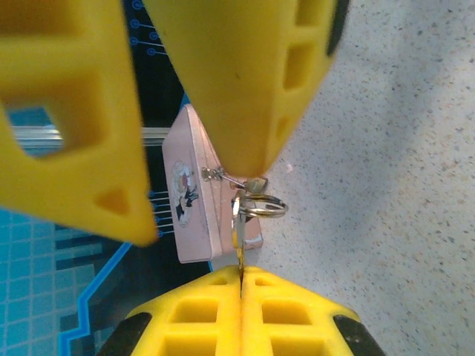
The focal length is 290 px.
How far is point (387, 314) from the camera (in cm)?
26.4
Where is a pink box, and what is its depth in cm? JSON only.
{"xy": [200, 203], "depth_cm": 42.6}
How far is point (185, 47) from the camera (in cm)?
7.2
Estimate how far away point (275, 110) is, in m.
0.06
